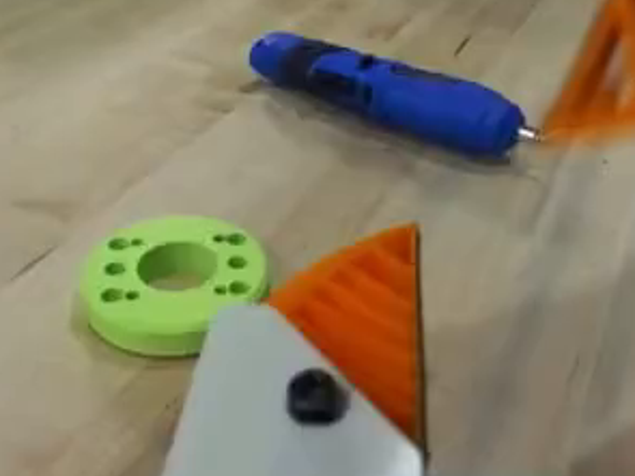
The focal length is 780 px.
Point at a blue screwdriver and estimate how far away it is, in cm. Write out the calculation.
Pixel: (384, 98)
Edge pixels: (250, 49), (533, 138)
Span in the image = √((533 − 250)² + (138 − 49)²) = 297 px
True span ≈ 21.6 cm
Depth = focal length × true span / span in the image = 780 × 21.6 / 297 = 56.7 cm
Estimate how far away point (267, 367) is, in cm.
14.1
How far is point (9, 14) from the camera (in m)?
0.645
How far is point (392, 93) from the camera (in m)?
0.535
